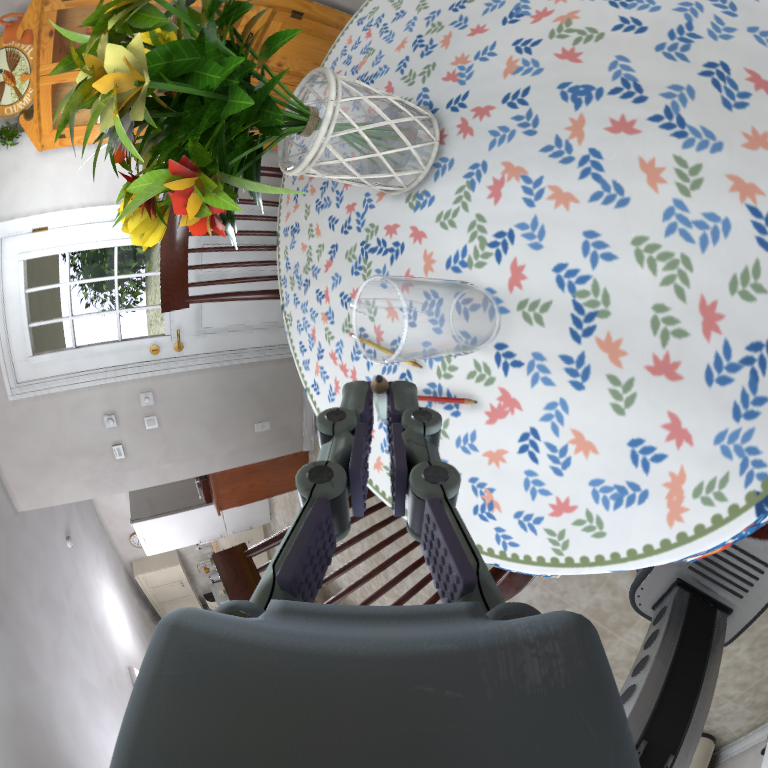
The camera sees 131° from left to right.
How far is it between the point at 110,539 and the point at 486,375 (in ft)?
17.64

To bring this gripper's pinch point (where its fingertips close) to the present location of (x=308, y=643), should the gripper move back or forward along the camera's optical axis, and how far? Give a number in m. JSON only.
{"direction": "back", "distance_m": 0.101}

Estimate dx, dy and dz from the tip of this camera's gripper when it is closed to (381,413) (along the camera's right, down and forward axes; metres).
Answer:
(0.000, 0.003, 0.083)

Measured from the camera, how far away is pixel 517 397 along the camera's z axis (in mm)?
336

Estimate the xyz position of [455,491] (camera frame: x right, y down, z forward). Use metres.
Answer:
(0.020, 0.030, 0.088)

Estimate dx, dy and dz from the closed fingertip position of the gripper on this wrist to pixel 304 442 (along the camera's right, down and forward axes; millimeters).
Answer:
(-620, 441, 2407)

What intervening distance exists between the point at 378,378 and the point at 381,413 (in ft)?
0.33

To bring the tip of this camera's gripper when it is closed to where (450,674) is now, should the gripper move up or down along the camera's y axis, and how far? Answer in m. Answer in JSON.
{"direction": "down", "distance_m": 0.024}

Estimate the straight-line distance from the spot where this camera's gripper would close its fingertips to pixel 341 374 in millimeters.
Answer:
480

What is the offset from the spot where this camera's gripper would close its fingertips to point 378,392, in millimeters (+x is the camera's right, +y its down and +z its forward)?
(0, -13, 0)

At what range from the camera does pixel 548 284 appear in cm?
28.7

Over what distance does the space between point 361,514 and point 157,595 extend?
593.9 cm

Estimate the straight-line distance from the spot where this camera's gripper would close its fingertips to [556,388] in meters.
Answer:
0.23

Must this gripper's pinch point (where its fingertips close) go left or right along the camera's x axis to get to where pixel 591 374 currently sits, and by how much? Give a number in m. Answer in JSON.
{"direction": "right", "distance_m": 0.192}

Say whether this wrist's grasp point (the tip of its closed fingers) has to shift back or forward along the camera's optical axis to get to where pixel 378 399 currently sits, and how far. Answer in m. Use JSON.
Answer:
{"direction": "forward", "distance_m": 0.019}

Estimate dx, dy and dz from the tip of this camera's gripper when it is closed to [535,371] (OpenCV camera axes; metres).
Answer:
(0.154, -0.029, 0.175)

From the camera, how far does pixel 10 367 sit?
1016mm

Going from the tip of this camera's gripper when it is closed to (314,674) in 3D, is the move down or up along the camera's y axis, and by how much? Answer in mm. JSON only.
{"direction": "down", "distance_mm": 24}

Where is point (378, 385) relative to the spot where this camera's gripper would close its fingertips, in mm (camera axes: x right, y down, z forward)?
(0, -16, -8)

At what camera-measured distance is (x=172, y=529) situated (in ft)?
10.54
